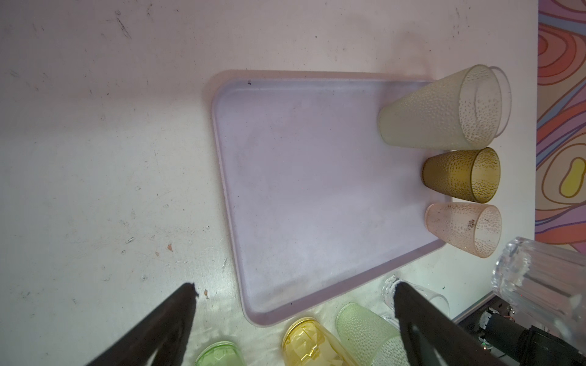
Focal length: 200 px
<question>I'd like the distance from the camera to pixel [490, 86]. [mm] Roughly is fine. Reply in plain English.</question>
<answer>218 millimeters, roughly.</answer>
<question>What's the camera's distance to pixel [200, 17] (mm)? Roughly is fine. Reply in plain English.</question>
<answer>The depth is 206 millimeters.</answer>
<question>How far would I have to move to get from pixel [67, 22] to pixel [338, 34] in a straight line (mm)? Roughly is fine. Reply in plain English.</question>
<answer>My estimate is 271 millimeters.</answer>
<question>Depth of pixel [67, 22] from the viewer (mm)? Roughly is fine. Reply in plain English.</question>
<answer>Approximately 169 millimeters.</answer>
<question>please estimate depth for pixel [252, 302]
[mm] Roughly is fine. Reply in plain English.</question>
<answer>That's 248 millimeters.</answer>
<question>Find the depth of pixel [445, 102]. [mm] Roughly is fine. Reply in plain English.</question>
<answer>Its depth is about 210 millimeters.</answer>
